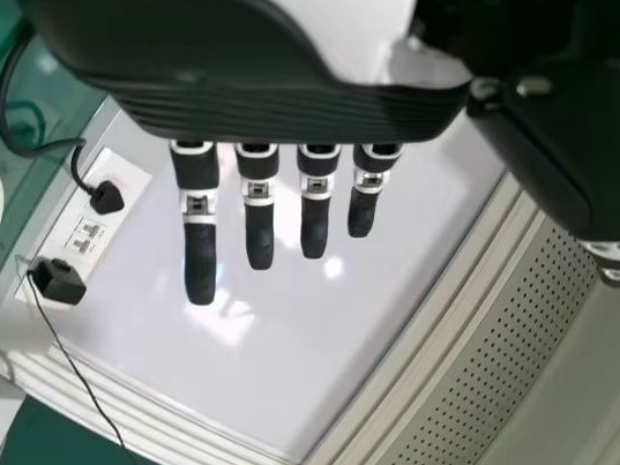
Which object has the greater depth, pixel x=29, y=395 or pixel x=468, y=197?
pixel x=468, y=197
Pixel x=322, y=411 — depth? I need it in cm. A rough figure will do. Number only.
72
How far is it from pixel x=171, y=309 over to pixel x=149, y=225? I need it in cm. A rough figure will do. Number only.
13
please estimate depth for pixel x=512, y=264
I need it in cm. A rough figure will do. Number only.
75
Would pixel x=171, y=309 be farther from the viewpoint than pixel x=513, y=201? Reply YES or NO.
NO
How far from pixel x=322, y=411 is pixel x=513, y=201? I need it in cm. A rough figure will do. Number only.
48
